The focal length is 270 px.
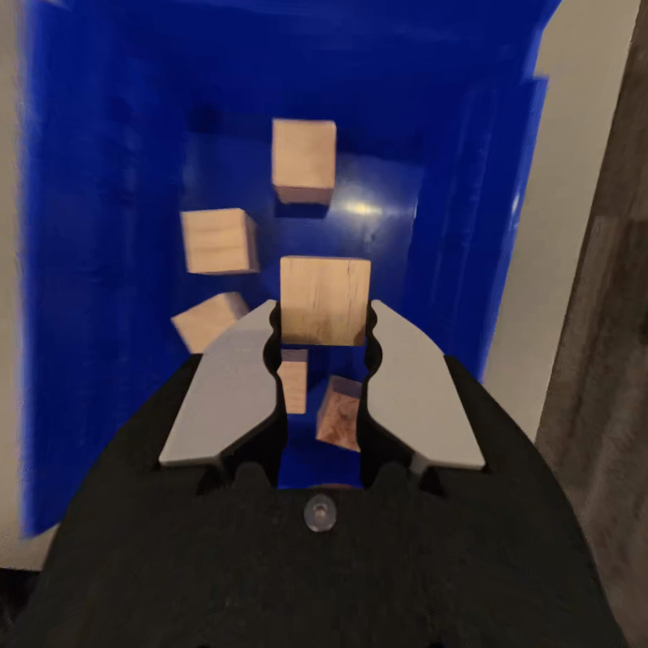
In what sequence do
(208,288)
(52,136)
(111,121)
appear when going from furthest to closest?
(208,288), (111,121), (52,136)

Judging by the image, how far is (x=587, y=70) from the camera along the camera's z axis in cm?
20.4

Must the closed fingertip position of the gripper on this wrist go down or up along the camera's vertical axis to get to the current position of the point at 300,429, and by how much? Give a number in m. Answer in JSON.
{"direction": "down", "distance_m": 0.102}

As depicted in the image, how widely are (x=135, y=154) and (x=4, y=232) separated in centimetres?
15.2

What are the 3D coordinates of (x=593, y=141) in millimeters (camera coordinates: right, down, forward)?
(208, -141, 210)

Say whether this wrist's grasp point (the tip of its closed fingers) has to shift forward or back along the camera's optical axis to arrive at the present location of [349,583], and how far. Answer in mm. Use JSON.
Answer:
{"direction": "back", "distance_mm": 102}

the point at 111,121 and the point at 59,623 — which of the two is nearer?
the point at 59,623

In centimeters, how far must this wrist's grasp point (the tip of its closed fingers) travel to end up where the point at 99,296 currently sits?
12.7

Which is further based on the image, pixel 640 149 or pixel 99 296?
pixel 640 149

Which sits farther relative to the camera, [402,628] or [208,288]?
[208,288]

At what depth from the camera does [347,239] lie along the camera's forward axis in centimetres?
21.7

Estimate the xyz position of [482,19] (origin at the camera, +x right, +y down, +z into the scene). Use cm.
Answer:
(7.2, -13.8, 12.3)

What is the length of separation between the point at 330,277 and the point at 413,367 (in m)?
0.051

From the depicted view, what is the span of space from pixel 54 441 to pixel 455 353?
21.7cm

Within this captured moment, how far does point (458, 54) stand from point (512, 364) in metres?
0.218

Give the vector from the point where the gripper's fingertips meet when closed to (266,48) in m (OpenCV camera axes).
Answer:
(-0.031, -0.142, 0.006)

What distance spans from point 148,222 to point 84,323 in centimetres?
7.7

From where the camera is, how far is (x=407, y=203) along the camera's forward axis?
0.214 metres

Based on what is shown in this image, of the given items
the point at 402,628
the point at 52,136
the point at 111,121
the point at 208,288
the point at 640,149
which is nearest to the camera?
the point at 402,628

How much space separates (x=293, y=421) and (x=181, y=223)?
0.187m

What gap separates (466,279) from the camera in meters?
0.145

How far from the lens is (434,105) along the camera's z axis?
6.82 inches

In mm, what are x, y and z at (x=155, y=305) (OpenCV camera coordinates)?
(-124, -14, 200)

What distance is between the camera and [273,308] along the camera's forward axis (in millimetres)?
116

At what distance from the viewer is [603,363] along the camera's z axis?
97.1cm

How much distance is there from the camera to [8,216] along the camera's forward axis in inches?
8.43

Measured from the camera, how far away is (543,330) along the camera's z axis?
0.757 ft
